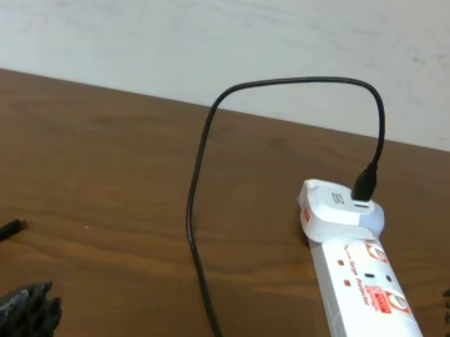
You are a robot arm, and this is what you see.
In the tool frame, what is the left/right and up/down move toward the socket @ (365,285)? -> right 0.10 metres, then down 0.14 metres
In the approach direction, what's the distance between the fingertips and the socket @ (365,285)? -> 0.18 metres
